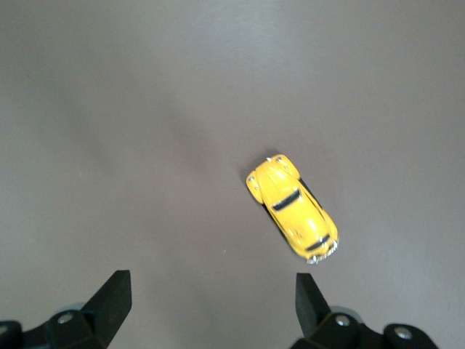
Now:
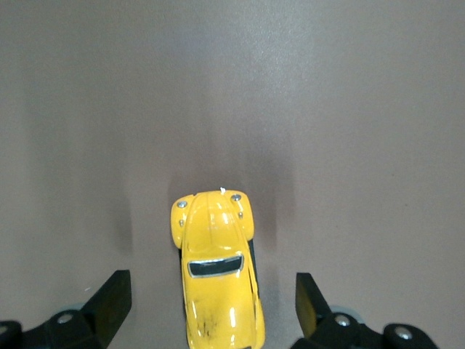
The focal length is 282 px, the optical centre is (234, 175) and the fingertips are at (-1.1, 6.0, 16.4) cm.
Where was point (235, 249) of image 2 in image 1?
[292, 187]
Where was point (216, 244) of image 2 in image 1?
[281, 190]
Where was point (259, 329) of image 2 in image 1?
[329, 224]
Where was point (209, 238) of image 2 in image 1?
[276, 188]
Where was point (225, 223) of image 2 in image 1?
[280, 176]
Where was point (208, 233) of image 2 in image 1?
[273, 186]
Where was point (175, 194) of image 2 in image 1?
[244, 175]
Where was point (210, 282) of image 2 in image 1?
[288, 209]
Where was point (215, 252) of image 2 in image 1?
[283, 194]
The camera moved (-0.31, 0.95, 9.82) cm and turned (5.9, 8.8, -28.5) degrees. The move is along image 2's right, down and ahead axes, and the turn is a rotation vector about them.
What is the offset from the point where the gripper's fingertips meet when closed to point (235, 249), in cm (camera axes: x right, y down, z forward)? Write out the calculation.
In image 1: (292, 187)
Lens distortion: small
With the camera's turn undone = (292, 187) rotated by (-5.9, -8.8, 28.5) degrees = (230, 230)
Shift in y = 230 - 249 = -19 px
Pixels from centre = 230 - 175 = 55 px
Depth = (focal length * move down - pixels from centre * move ahead) / shift = (282 * 0.95 - 55 * 9.82) / (-19) = (267.9 - 540.1) / (-19) = -272.2 / (-19) = 14.3 cm
Right of the camera = (x - centre x) * depth / focal length = (235 - 234) * 14.3 / 282 = 0.1 cm
Down from the camera = (y - centre y) * depth / focal length = (249 - 175) * 14.3 / 282 = 3.8 cm
Offset = (right, down, depth) - fingertips = (0.1, 3.8, 14.3) - (-1.1, 6.0, 16.4) = (1.2, -2.2, -2.1) cm
Between the fingers? no
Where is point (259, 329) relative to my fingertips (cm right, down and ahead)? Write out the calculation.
In image 1: (329, 224)
Lens distortion: small
With the camera's turn undone = (329, 224) rotated by (-5.9, -8.8, 28.5) degrees = (245, 281)
Shift in y = 281 - 329 = -48 px
Pixels from centre = 281 - 175 = 106 px
Depth = (focal length * move down - pixels from centre * move ahead) / shift = (282 * 0.95 - 106 * 9.82) / (-48) = (267.9 - 1040.92) / (-48) = -773.02 / (-48) = 16.1 cm
Right of the camera = (x - centre x) * depth / focal length = (259 - 234) * 16.1 / 282 = 1.4 cm
Down from the camera = (y - centre y) * depth / focal length = (329 - 175) * 16.1 / 282 = 8.8 cm
Offset = (right, down, depth) - fingertips = (1.4, 8.8, 16.1) - (-1.1, 6.0, 16.4) = (2.5, 2.8, -0.3) cm
Between the fingers? no
